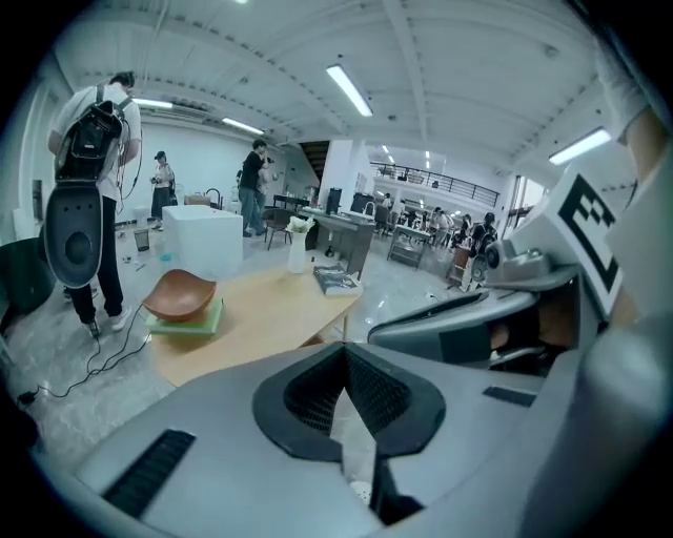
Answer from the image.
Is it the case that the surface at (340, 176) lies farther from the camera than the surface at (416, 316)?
Yes
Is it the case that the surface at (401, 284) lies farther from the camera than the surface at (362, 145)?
No
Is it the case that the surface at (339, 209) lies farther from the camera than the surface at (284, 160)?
No
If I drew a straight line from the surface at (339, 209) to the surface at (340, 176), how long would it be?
0.93 meters
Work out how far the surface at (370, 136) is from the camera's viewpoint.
2.95 meters
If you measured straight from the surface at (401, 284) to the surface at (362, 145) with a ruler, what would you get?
3.25 meters
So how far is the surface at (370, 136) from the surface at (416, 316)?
4.19 meters
